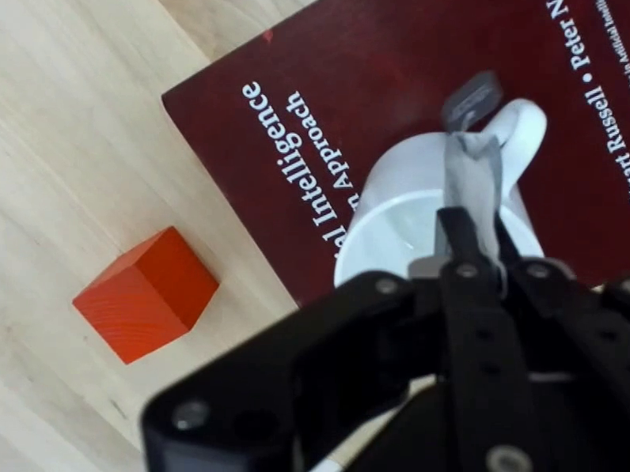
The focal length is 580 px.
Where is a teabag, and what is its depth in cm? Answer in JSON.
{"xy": [472, 188], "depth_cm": 17.4}
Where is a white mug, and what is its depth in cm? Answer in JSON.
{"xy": [409, 174], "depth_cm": 22.2}
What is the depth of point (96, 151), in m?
0.352
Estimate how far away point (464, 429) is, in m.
0.074
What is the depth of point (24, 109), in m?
0.348
